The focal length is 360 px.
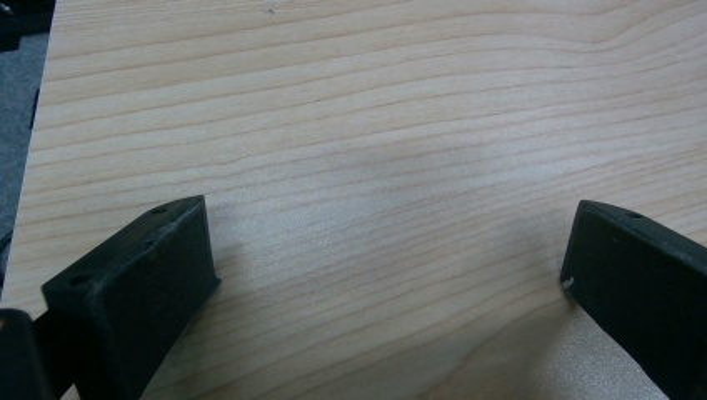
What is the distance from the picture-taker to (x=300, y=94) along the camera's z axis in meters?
0.149

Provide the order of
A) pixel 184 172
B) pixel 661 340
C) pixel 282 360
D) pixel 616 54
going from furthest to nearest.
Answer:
pixel 616 54 → pixel 184 172 → pixel 282 360 → pixel 661 340

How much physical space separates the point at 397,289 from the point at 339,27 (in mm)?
119

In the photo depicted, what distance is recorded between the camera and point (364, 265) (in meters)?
0.122

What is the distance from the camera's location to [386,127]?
0.471 ft

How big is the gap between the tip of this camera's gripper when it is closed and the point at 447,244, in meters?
0.027

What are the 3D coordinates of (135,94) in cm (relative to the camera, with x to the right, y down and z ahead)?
(-8.9, -4.3, 14.7)

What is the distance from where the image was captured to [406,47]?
0.528ft

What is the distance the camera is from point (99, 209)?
12.7 cm

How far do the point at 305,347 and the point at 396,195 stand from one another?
0.195 ft

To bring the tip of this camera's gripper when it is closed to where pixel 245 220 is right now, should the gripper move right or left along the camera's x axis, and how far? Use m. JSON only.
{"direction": "left", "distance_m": 0.047}

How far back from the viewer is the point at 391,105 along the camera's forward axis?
0.148 meters

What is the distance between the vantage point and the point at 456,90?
152 millimetres

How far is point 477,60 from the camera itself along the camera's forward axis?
0.524ft

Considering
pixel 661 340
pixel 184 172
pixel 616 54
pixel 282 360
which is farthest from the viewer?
pixel 616 54

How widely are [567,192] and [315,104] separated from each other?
0.103 m

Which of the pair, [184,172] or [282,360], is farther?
[184,172]

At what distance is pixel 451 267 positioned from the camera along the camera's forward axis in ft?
0.402

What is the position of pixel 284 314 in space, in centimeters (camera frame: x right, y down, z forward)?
(-2.2, 3.6, 11.5)

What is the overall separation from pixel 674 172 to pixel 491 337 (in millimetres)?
103

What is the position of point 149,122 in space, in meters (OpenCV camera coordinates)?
(-0.080, -0.031, 0.142)

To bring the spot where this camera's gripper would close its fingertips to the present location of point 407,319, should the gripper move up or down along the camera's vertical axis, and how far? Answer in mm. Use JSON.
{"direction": "down", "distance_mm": 30}

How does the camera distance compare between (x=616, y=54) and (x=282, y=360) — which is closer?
(x=282, y=360)

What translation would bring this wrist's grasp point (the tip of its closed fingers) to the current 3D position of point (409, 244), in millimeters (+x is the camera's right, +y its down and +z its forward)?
(10, 8, 12)

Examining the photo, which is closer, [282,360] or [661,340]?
[661,340]

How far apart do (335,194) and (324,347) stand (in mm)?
52

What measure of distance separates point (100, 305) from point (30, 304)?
8.5cm
